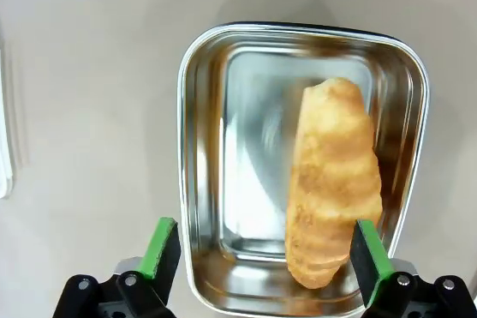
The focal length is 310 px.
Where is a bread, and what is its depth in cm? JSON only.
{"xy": [335, 176], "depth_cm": 15.7}
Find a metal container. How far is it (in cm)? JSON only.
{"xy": [246, 73], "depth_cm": 19.3}
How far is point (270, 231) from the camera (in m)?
0.231
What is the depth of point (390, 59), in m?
0.161
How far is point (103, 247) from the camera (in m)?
0.250
